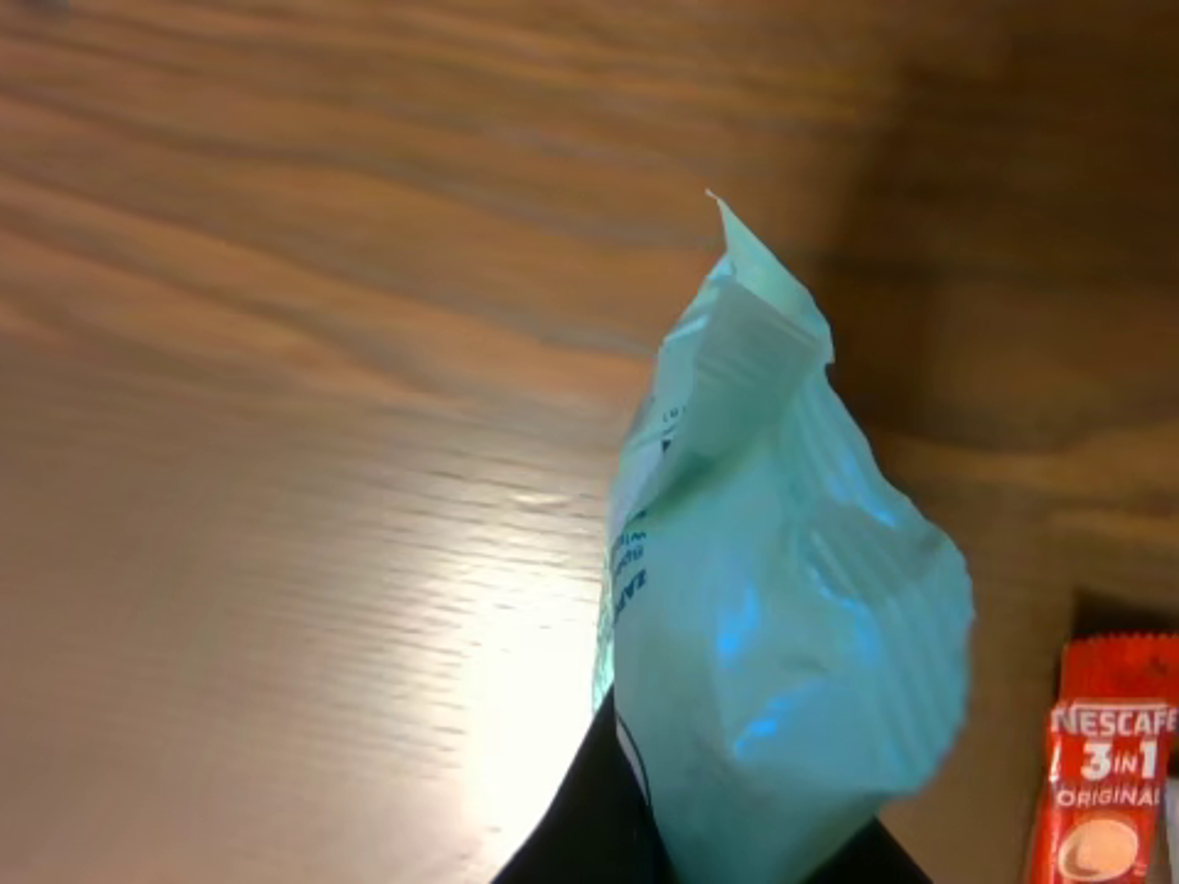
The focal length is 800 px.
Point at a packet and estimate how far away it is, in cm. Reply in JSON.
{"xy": [1126, 671], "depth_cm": 17.6}
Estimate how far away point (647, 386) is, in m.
0.185
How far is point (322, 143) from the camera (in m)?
0.184
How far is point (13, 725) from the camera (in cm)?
22.3
